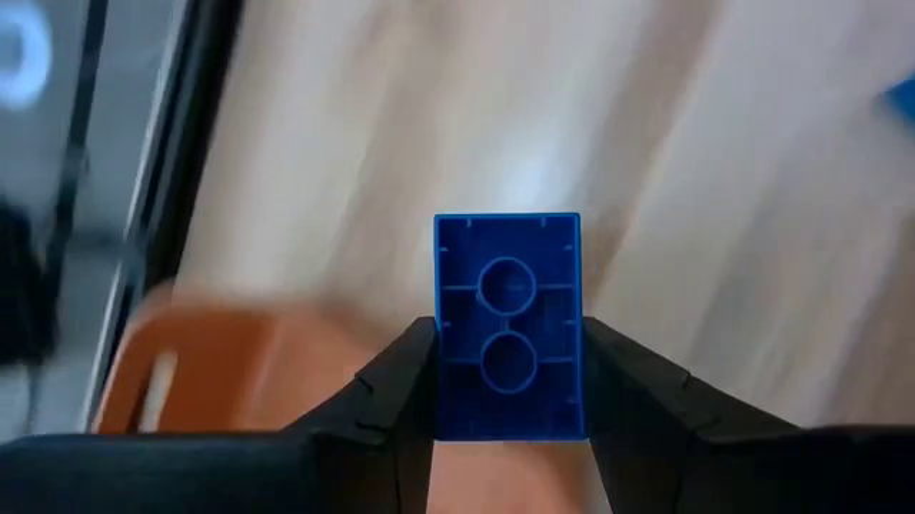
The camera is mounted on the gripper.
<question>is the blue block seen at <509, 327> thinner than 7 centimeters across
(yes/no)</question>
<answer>yes</answer>
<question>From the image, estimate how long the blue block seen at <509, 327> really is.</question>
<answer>Looks like 4.8 centimeters.</answer>
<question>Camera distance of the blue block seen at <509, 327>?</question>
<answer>Roughly 9.9 centimeters.</answer>
